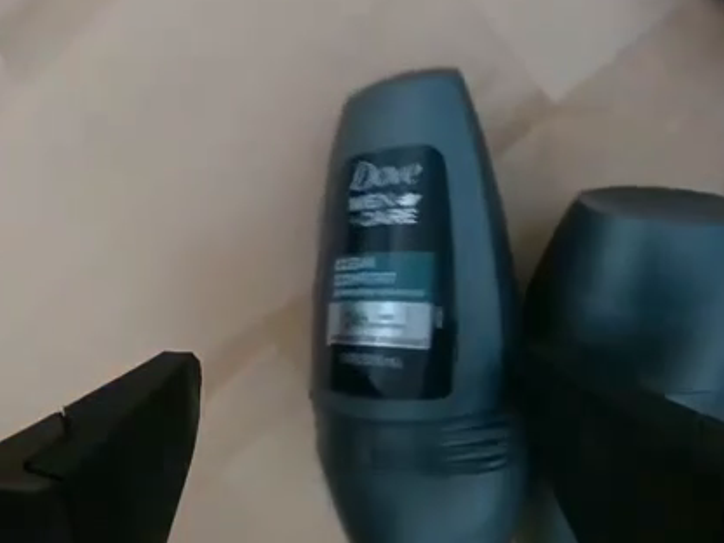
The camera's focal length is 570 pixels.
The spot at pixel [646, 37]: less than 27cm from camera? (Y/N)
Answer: Y
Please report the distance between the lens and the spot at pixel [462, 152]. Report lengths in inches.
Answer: 4.5
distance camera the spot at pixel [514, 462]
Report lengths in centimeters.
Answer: 11.2
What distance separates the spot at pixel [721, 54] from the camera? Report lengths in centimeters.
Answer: 14.4
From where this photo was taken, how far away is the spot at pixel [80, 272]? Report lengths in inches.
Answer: 5.8
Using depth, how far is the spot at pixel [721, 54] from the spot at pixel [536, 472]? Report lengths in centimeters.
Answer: 11.0
